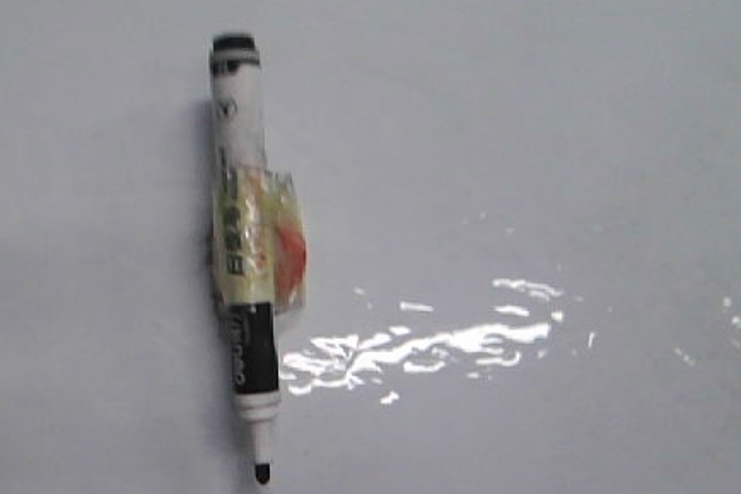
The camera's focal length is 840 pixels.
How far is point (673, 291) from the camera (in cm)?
28.2
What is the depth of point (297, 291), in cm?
26.7
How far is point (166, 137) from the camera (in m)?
0.270
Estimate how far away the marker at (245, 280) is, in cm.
24.8
